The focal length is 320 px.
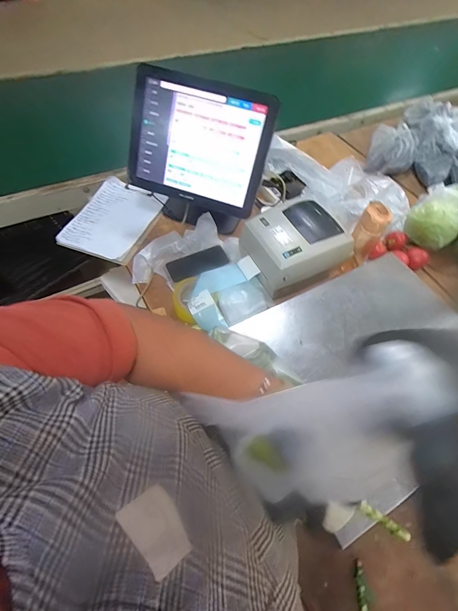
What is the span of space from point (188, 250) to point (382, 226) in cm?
46.0

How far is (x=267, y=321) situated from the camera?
25.34 inches

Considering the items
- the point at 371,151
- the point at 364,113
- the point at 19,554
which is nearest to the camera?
the point at 19,554

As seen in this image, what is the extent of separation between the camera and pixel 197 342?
1.211 ft

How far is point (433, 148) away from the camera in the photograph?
1.127m

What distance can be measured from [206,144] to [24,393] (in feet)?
2.171

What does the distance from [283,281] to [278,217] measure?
155 mm

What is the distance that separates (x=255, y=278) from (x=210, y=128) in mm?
343

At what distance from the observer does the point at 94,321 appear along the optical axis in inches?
11.65

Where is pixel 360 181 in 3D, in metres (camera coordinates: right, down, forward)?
(0.431, -0.407, 1.048)

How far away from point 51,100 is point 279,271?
0.722 meters

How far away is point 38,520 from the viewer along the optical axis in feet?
0.525

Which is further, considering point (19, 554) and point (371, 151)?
point (371, 151)

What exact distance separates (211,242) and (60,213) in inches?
16.36

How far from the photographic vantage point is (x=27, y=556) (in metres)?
0.150

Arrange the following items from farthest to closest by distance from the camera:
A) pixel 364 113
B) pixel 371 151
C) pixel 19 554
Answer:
pixel 364 113
pixel 371 151
pixel 19 554

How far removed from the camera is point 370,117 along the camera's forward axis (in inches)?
52.44

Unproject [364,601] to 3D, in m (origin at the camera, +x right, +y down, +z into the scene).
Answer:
(0.220, 0.481, 0.521)

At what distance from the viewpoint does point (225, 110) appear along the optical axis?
67.6 centimetres

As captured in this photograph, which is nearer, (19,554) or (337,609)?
(19,554)

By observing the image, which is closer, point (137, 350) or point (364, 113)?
point (137, 350)

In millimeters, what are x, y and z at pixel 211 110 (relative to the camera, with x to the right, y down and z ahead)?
(-38, -411, 676)

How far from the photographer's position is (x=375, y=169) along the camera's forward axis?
1.129m
